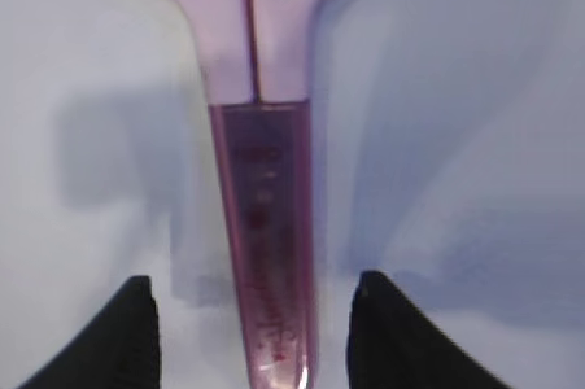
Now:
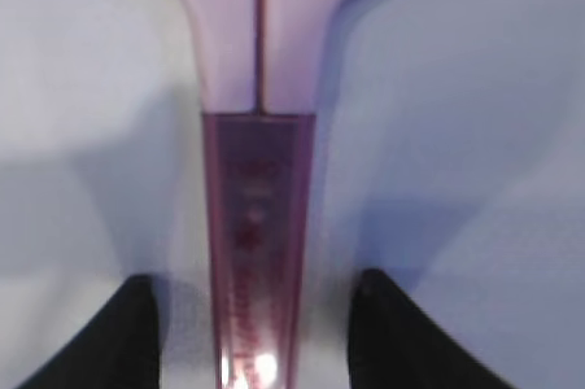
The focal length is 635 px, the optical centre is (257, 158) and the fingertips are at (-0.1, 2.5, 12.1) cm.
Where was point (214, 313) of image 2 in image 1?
[237, 285]
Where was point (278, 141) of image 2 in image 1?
[277, 128]
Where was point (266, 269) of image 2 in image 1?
[278, 246]
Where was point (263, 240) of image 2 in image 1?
[272, 219]
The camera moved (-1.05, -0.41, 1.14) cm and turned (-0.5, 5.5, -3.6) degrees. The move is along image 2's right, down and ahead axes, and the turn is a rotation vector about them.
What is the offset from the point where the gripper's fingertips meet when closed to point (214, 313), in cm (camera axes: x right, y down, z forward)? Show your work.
Match in image 1: (237, 285)
Lens distortion: small
Corrected for the turn = (237, 285) rotated by (0.5, -5.5, 3.6) degrees = (168, 277)
Shift in x = 168 − 214 = -46 px
Pixels from centre = 168 − 257 = -89 px
Depth = (focal length × move right − pixels from centre × move ahead) / shift = (635 × (-1.05) − (-89) × 1.14) / (-46) = (-666.75 − (-101.46)) / (-46) = -565.29 / (-46) = 12.3 cm
Right of the camera = (x − centre x) × depth / focal length = (214 − 257) × 12.3 / 635 = -0.8 cm
Down from the camera = (y − centre y) × depth / focal length = (313 − 158) × 12.3 / 635 = 3.0 cm
From the fingertips = (right, down, depth) − fingertips = (-0.8, 3.0, 12.3) − (-0.1, 2.5, 12.1) = (-0.7, 0.5, 0.2) cm
Between the fingers? yes
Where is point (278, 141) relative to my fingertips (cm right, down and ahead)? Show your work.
Match in image 1: (277, 128)
Lens distortion: small
Corrected for the turn = (277, 128) rotated by (0.5, -5.5, 3.6) degrees = (218, 122)
Shift in x = 218 − 278 = -60 px
Pixels from centre = 218 − 257 = -39 px
Depth = (focal length × move right − pixels from centre × move ahead) / shift = (635 × (-1.05) − (-39) × 1.14) / (-60) = (-666.75 − (-44.46)) / (-60) = -622.29 / (-60) = 10.4 cm
Right of the camera = (x − centre x) × depth / focal length = (278 − 257) × 10.4 / 635 = 0.3 cm
Down from the camera = (y − centre y) × depth / focal length = (141 − 158) × 10.4 / 635 = -0.3 cm
From the fingertips = (right, down, depth) − fingertips = (0.3, -0.3, 10.4) − (-0.1, 2.5, 12.1) = (0.4, -2.8, -1.7) cm
Between the fingers? no
